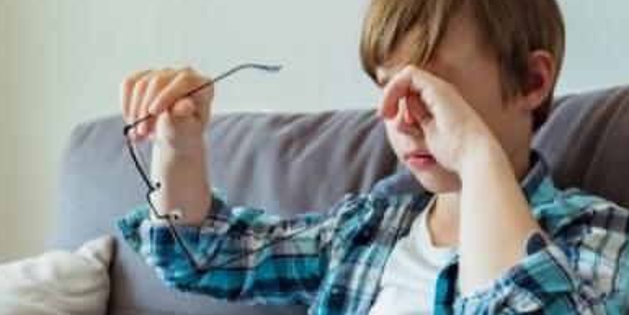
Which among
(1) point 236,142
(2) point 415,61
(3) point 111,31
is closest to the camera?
(2) point 415,61

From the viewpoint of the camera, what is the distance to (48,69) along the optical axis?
2178mm

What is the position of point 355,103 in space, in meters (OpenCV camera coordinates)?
(0.06, -0.08, 1.57)

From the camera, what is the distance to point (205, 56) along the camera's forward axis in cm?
182

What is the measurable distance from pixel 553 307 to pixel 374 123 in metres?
0.51

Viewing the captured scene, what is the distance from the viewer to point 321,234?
3.77 feet

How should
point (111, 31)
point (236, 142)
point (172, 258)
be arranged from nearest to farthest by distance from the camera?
point (172, 258) < point (236, 142) < point (111, 31)

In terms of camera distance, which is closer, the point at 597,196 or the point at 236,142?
the point at 597,196

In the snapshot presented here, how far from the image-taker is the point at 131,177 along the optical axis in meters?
1.41

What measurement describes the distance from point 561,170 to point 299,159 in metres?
0.35

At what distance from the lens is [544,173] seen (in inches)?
39.1

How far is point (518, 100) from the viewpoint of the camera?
99cm

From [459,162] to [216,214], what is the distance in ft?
1.22

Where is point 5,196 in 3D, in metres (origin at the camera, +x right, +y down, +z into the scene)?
(-0.69, 0.09, 2.34)

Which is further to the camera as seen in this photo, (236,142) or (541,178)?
(236,142)

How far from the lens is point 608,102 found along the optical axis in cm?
105

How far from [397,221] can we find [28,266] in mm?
541

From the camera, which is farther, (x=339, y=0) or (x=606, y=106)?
(x=339, y=0)

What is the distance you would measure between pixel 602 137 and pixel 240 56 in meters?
0.84

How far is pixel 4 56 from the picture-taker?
233 centimetres

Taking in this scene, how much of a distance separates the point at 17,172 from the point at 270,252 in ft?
4.27

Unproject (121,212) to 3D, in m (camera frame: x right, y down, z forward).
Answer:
(-0.26, 0.07, 1.41)

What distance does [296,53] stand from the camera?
1.66 metres
